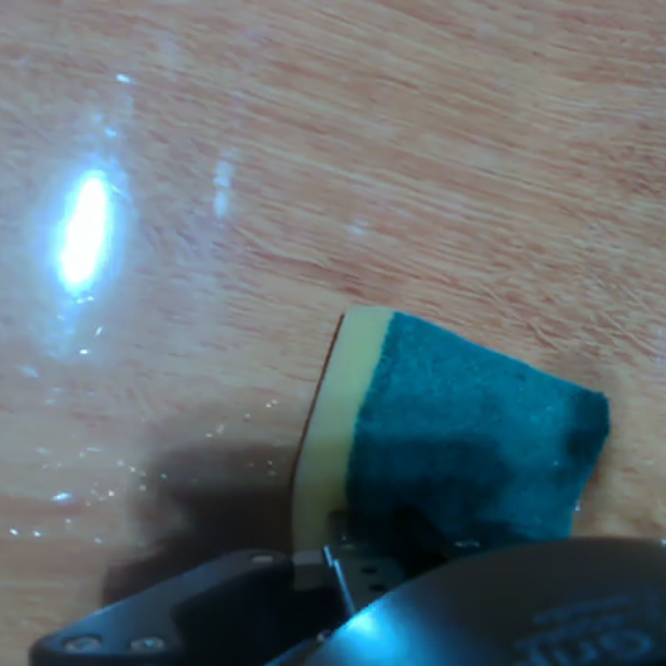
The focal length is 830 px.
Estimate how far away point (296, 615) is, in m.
0.134
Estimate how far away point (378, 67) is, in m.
0.248
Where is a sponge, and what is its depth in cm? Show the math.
Pixel: (456, 437)
Endpoints: (311, 418), (574, 506)
Size in pixels = √((574 − 311)² + (506 − 418)²) = 277 px
Actual size ≈ 7.5 cm
Depth = focal length × actual size ÷ size in pixels = 830 × 7.5 ÷ 277 = 22.5 cm
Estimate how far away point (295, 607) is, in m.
0.134
